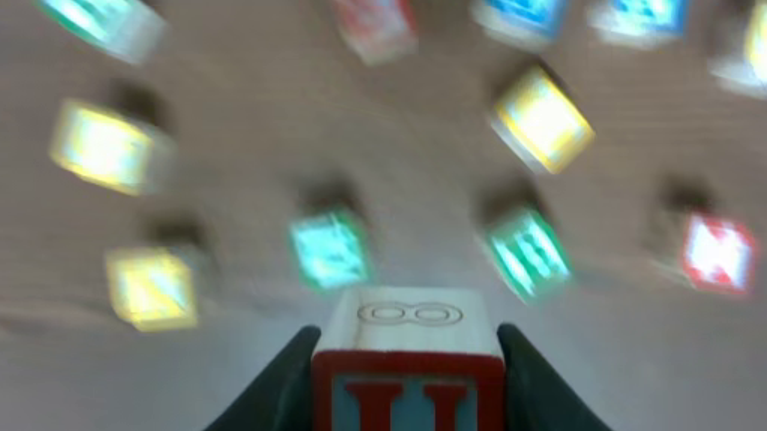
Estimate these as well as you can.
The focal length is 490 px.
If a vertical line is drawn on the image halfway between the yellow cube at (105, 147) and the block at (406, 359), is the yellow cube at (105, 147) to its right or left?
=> Left
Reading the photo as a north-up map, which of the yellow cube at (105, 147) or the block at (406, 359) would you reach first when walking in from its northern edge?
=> The yellow cube
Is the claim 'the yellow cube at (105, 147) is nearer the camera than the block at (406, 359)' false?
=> Yes
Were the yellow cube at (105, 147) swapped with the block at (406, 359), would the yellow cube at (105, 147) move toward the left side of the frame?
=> No
